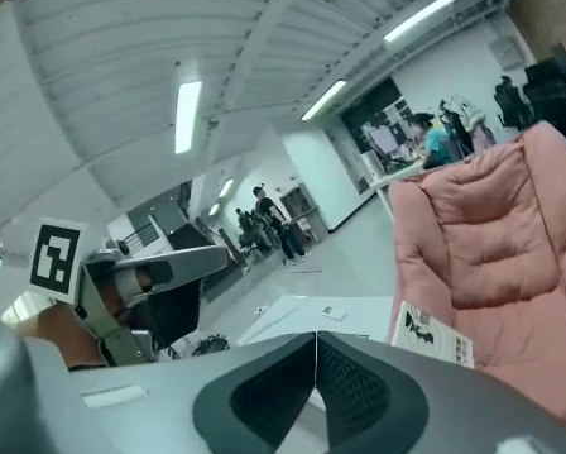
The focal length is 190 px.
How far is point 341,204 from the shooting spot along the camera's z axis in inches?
167.51

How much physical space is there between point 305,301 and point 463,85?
16.538 feet

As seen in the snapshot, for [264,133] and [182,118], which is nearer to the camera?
[182,118]

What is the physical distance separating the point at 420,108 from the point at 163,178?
18.860ft

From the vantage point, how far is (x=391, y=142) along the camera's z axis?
2.057 meters

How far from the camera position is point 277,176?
174.63 inches

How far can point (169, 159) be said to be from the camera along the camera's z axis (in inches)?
126.06

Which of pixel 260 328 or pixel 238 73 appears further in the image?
pixel 238 73

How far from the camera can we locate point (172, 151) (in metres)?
3.014

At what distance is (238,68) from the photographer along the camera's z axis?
200.7cm

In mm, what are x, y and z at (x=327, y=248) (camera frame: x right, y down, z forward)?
(778, 375, 3268)

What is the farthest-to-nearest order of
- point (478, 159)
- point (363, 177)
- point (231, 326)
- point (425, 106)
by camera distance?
point (363, 177)
point (425, 106)
point (231, 326)
point (478, 159)

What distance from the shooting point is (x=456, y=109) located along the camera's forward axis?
1099 mm

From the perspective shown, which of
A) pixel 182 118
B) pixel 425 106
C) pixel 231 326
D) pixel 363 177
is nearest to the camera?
pixel 182 118

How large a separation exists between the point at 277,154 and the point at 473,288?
418.3 centimetres

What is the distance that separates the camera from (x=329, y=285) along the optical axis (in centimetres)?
205.5

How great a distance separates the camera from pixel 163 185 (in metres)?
3.556

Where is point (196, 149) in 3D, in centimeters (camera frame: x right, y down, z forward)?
(-165.3, -144.6, 347.0)

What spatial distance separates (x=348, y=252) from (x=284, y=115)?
3.351 metres

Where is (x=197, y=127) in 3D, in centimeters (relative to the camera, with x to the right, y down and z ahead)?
(-137.8, -156.7, 283.7)

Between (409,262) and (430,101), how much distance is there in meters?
4.912

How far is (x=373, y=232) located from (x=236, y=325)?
8.020 feet

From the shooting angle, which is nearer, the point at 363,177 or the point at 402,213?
the point at 402,213
